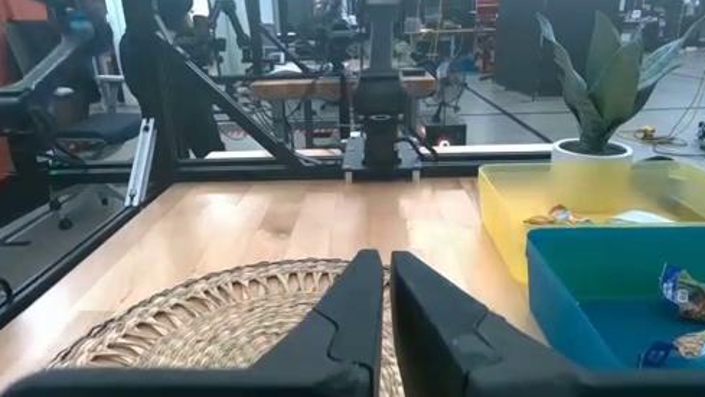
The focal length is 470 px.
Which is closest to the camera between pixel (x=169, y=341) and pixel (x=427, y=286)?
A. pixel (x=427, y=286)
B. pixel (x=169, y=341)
A.
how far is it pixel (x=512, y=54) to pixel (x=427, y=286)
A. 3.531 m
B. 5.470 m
B.
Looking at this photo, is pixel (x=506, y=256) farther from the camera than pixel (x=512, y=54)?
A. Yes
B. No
B.
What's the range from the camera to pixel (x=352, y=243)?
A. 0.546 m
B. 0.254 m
A.
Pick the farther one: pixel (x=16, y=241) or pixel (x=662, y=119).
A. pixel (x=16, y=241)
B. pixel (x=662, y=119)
B.
